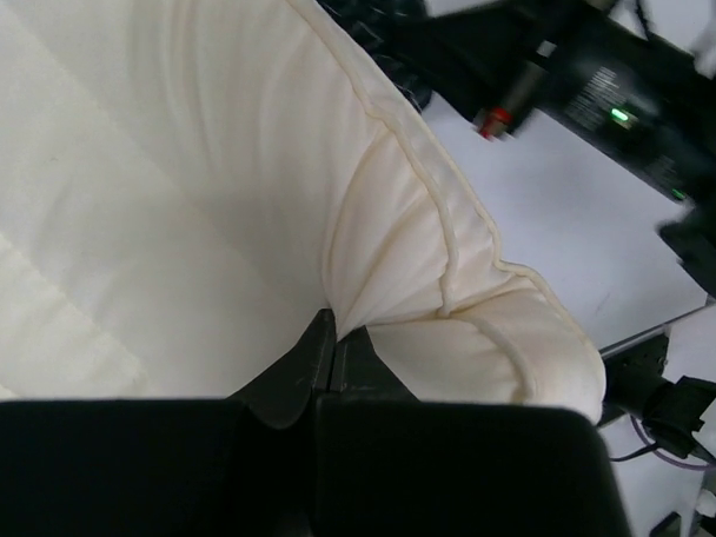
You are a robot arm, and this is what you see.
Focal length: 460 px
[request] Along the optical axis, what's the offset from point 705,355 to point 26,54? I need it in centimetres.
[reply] -49.5 centimetres
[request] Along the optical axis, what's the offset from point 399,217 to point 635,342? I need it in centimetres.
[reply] 46.8 centimetres
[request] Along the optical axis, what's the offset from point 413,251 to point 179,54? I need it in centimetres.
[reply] 6.7 centimetres
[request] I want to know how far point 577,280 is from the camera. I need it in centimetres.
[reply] 53.9 centimetres
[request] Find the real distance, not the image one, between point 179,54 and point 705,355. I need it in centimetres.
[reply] 84.4 centimetres
